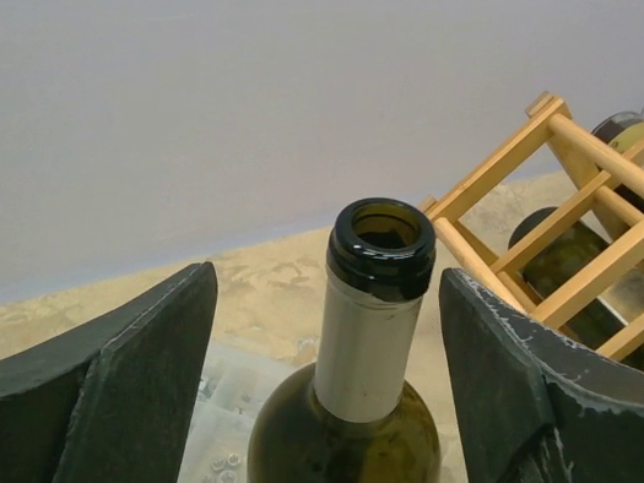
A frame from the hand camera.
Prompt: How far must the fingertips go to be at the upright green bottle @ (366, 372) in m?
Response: 0.033 m

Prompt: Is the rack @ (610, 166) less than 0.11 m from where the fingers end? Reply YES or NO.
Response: NO

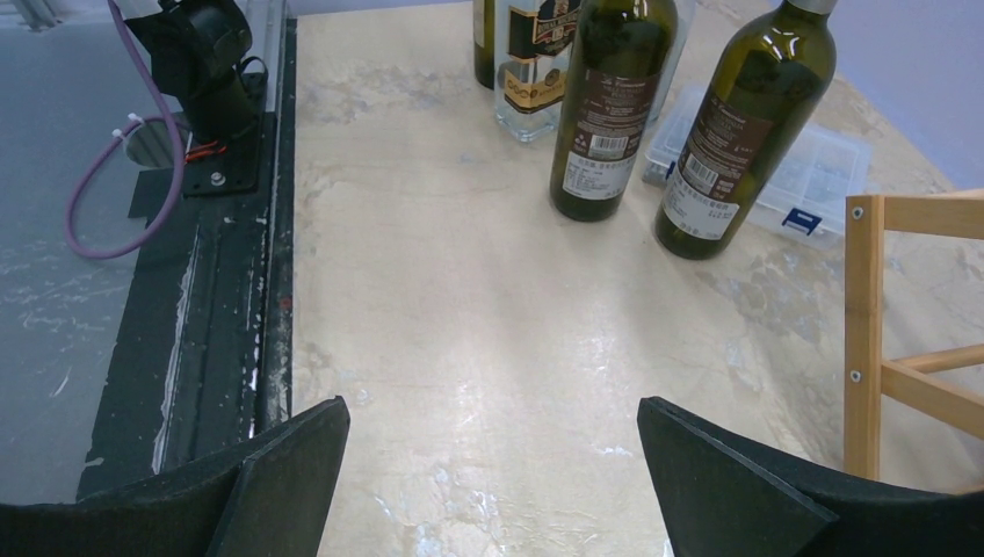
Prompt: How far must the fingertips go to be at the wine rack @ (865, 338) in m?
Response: 0.280 m

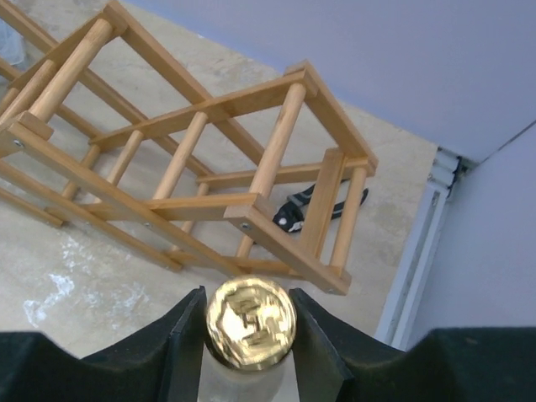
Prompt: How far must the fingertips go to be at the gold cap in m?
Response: 0.031 m

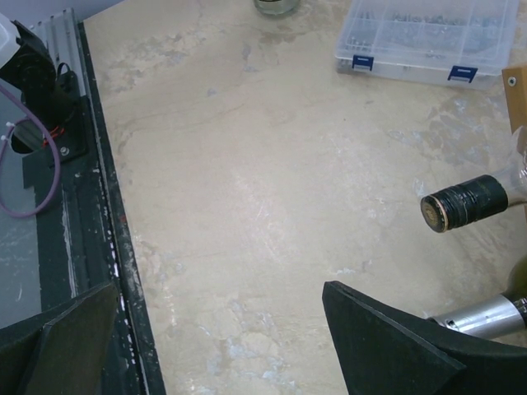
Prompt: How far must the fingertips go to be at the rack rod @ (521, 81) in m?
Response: 0.290 m

